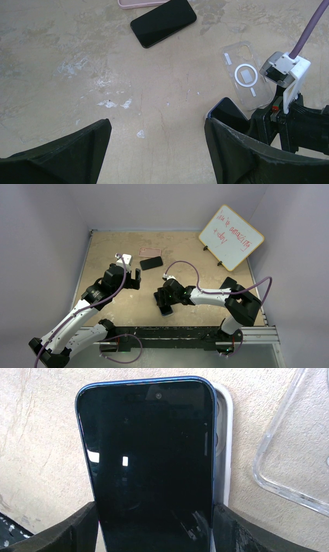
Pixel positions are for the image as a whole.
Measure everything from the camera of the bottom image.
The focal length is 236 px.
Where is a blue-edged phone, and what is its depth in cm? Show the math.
Position in the image: (153, 480)
Edge pixels: (91, 487), (229, 487)
Span in the image = 229 - 91 = 138 px
Actual span ≈ 8.4 cm
Distance = focal length × actual span / span in the image = 236 × 8.4 / 138 = 14.4 cm
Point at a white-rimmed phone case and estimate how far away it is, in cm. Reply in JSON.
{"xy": [224, 447], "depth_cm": 14.0}
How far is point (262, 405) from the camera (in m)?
0.125
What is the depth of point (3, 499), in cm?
25.2
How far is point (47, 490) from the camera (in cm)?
21.8
